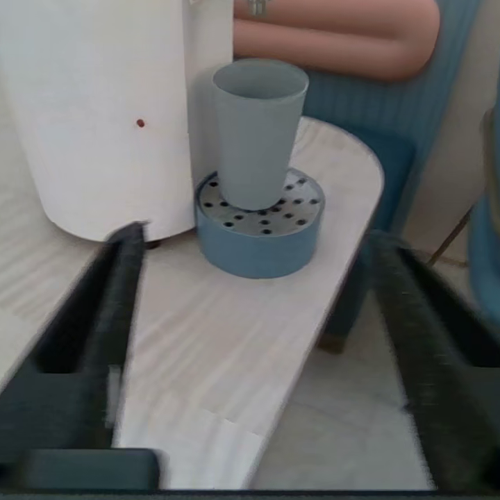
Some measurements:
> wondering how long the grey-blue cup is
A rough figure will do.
Roughly 13 cm
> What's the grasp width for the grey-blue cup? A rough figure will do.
Roughly 7 cm
